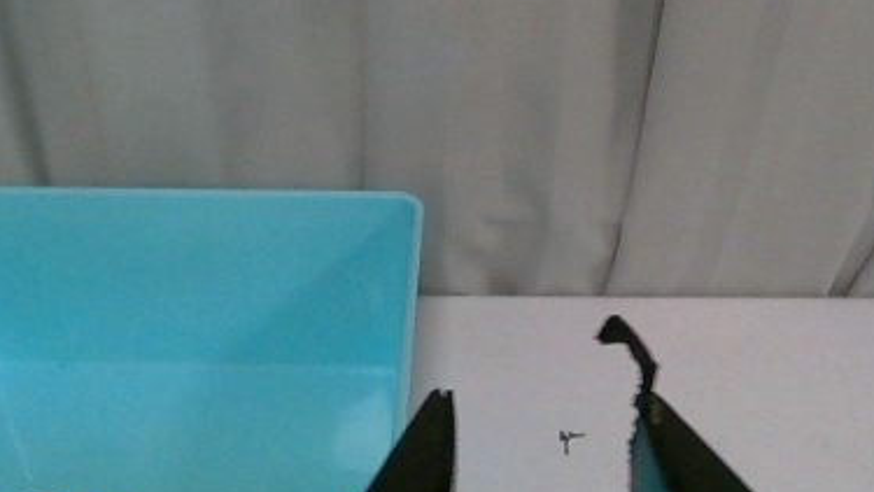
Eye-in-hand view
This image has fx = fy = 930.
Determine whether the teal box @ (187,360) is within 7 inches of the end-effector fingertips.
no

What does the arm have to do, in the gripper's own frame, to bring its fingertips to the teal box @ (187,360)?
5.5 inches to the left, 9.6 inches down, 11.7 inches forward

